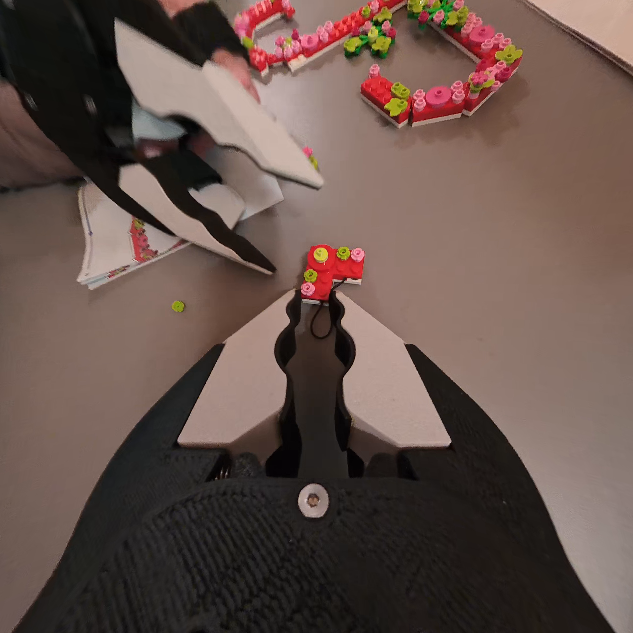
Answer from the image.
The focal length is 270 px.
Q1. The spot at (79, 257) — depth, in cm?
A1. Roughly 22.5 cm

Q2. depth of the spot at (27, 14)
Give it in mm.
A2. Roughly 114 mm

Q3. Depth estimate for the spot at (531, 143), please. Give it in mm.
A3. Roughly 168 mm

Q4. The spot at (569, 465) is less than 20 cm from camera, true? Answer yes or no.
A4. Yes

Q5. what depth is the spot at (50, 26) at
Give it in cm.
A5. Roughly 11.4 cm

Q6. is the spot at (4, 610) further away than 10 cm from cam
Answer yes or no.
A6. Yes

